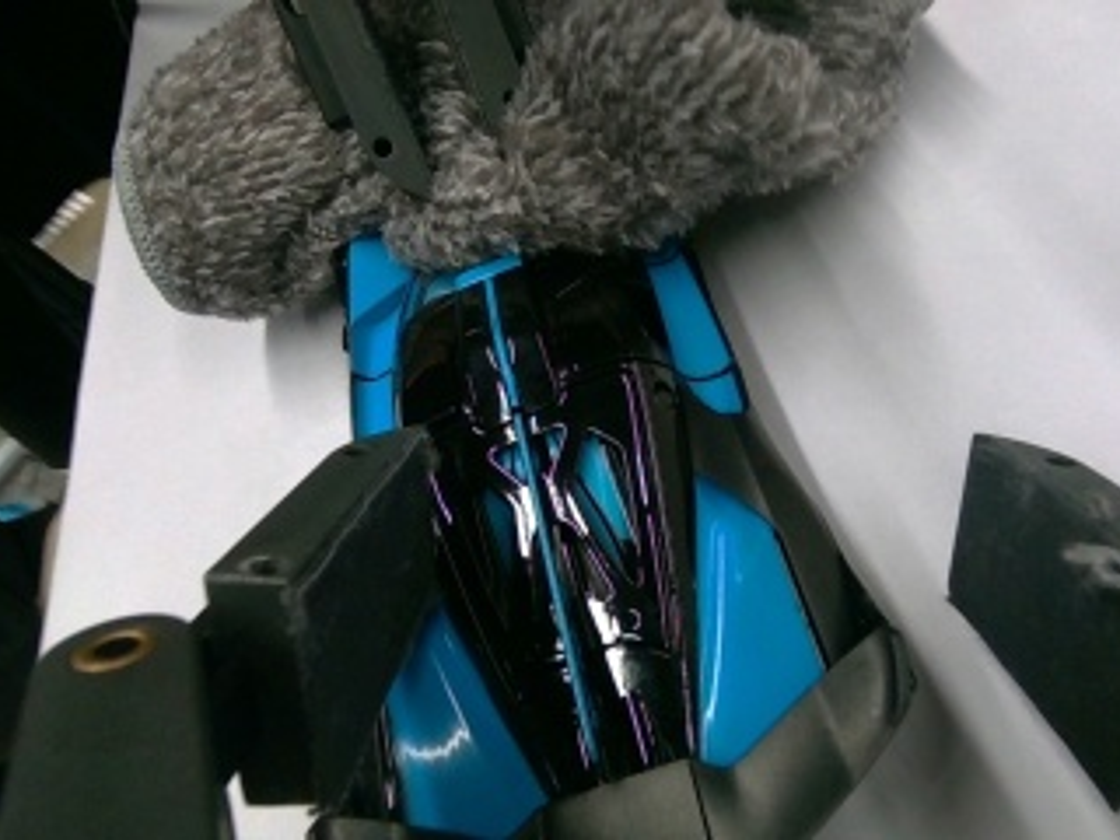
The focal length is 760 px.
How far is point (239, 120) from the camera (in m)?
0.137
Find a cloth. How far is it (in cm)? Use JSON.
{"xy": [579, 120], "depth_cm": 12.1}
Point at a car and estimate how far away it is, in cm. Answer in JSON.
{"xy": [561, 474], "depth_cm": 9.8}
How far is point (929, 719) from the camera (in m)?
0.103
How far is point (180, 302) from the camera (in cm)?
15.5
